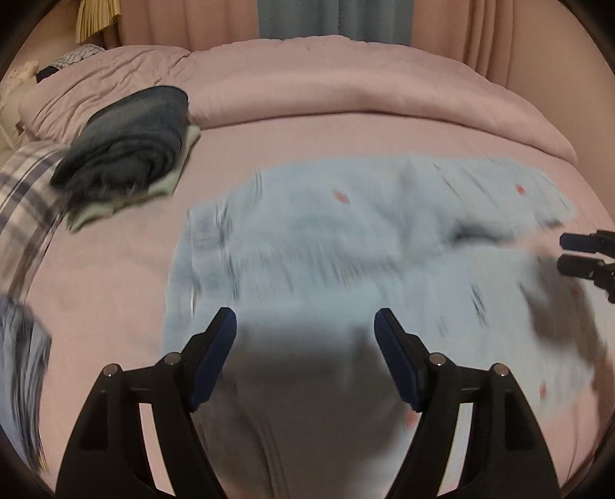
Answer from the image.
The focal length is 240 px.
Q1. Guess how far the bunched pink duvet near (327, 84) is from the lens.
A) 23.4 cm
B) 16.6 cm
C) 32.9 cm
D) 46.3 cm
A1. C

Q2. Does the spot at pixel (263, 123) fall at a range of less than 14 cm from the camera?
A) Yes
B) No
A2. B

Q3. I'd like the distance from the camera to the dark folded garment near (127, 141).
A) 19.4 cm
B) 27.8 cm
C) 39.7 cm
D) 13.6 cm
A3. A

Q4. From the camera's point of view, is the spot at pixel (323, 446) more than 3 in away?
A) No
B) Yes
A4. B

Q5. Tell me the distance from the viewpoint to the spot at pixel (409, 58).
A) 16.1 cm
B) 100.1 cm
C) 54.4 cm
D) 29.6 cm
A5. C

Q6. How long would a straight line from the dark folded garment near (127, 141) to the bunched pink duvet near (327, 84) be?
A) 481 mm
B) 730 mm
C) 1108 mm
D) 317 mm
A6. D

